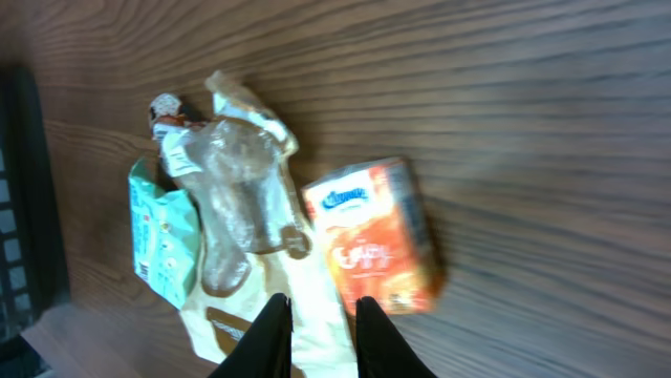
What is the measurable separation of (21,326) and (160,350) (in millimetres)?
224

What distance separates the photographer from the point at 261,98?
226 millimetres

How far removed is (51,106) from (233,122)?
0.353 metres

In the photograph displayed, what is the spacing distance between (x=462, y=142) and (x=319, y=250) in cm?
10.1

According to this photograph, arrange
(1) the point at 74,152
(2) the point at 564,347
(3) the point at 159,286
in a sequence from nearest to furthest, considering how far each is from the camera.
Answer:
1. (2) the point at 564,347
2. (3) the point at 159,286
3. (1) the point at 74,152

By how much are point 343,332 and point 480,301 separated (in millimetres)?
84

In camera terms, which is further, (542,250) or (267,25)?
(267,25)

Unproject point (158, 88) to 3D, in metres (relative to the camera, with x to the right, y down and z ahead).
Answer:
(-0.147, -0.083, 0.285)

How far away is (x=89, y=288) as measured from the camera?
433 mm

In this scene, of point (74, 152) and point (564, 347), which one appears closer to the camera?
point (564, 347)

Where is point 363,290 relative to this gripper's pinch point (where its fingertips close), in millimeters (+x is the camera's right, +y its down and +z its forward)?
(16, 19, 82)

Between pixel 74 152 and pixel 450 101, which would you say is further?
pixel 74 152

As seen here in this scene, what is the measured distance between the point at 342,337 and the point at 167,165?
16.5 cm

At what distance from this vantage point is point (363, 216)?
169 millimetres

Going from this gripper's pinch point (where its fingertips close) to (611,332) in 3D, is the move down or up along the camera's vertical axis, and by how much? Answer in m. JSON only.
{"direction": "down", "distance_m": 0.027}

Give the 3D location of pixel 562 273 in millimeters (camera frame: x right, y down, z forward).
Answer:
(102, 38, 150)

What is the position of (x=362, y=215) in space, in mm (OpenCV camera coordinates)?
(15, 14, 169)

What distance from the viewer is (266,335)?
69 mm

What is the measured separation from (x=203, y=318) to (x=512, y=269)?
211mm

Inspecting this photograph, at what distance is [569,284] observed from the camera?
5.86 inches

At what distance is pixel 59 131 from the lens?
1.329 ft

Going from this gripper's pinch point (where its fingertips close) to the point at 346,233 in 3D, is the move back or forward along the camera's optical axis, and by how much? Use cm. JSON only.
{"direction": "forward", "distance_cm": 8.1}

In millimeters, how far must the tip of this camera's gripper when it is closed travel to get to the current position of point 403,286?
78

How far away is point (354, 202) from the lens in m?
0.171

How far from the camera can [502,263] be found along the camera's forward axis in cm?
16.2

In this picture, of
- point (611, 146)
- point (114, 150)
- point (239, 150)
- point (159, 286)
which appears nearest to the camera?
point (611, 146)

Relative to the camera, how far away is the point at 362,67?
185 millimetres
